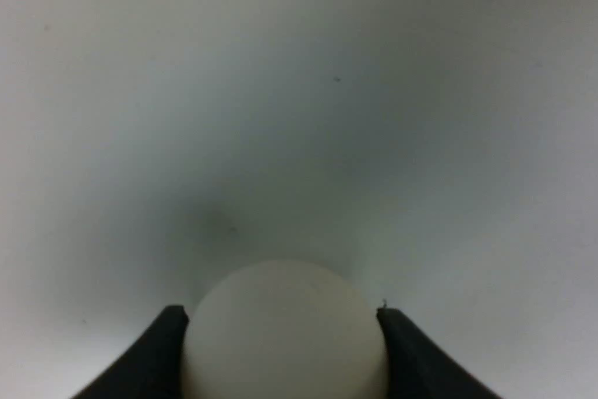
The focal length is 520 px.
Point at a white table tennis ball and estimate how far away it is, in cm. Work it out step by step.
Location: (284, 351)
Endpoints: (184, 340), (383, 340)
Size in the image = 383 - 184 = 199 px
True size ≈ 3.8 cm
Distance = focal length * true size / size in the image = 520 * 3.8 / 199 = 9.9 cm
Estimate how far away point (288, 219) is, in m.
0.133
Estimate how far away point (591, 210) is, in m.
0.137
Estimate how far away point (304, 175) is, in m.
0.132
